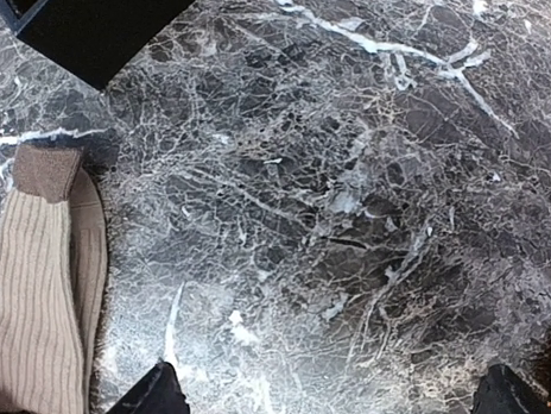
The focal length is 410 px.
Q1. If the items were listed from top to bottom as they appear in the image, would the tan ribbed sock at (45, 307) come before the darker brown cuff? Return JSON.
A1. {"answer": "no"}

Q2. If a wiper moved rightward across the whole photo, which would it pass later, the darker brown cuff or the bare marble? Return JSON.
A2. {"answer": "the bare marble"}

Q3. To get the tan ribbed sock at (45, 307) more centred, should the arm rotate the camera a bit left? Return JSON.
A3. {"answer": "yes"}

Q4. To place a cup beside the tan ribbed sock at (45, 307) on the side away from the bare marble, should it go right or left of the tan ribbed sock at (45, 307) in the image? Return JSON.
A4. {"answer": "left"}

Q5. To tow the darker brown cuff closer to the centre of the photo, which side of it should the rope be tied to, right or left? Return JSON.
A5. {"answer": "right"}

